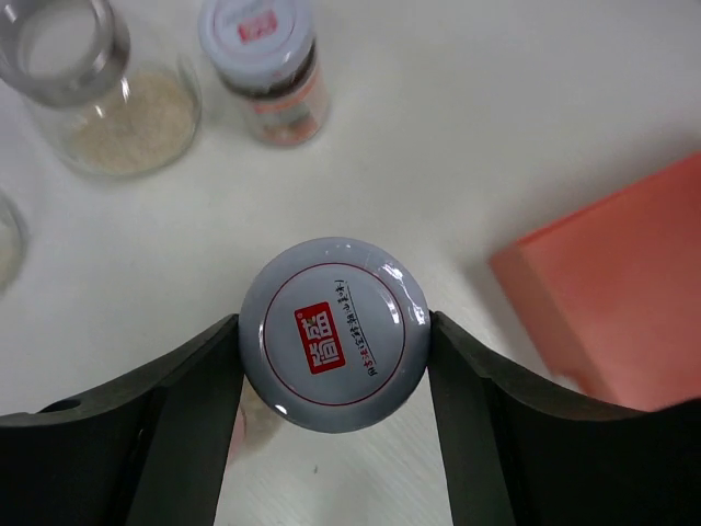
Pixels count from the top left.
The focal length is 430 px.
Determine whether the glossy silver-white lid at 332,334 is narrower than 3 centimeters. Nope.
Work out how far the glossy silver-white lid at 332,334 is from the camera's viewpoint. Roughly 13 centimeters.
